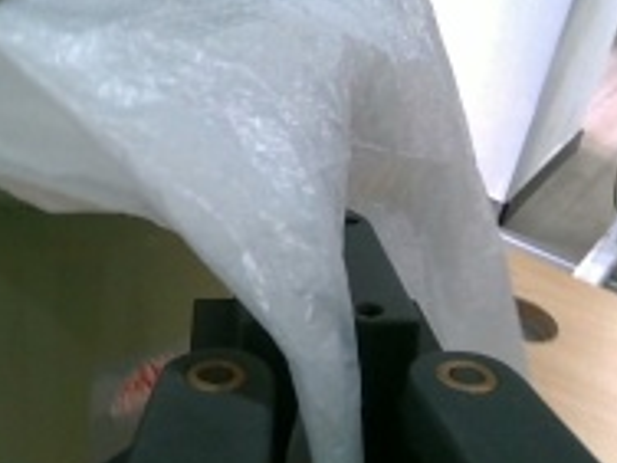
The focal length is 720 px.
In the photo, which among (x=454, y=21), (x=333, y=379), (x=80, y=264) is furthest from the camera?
(x=454, y=21)

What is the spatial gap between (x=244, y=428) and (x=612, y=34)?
7.785 feet

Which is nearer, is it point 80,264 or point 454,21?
point 80,264

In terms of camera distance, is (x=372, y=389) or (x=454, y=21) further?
(x=454, y=21)

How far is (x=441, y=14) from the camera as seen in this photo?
1.787 m

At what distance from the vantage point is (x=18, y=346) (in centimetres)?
17.7

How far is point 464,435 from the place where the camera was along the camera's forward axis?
0.213 feet

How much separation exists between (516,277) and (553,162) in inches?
70.73

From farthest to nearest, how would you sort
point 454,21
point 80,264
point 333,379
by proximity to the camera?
point 454,21
point 80,264
point 333,379

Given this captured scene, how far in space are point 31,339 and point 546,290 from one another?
1.372 feet

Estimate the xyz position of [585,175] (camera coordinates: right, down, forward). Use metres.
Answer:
(0.844, -0.173, 2.286)

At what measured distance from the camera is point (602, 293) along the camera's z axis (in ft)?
1.733

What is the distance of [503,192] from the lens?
74.26 inches

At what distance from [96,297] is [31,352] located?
2.3cm

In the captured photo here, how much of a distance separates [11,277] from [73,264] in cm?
1.5

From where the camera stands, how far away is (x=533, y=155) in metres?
1.952

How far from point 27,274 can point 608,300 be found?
45.5 centimetres

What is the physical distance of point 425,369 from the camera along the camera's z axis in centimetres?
7.3

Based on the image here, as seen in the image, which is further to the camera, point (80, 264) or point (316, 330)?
point (80, 264)

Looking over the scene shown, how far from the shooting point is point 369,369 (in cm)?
8.3

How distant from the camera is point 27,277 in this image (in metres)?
0.165

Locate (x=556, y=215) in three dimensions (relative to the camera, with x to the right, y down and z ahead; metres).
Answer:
(0.667, -0.046, 2.018)

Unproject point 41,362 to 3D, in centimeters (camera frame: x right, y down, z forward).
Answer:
(-7.1, 3.5, 18.4)
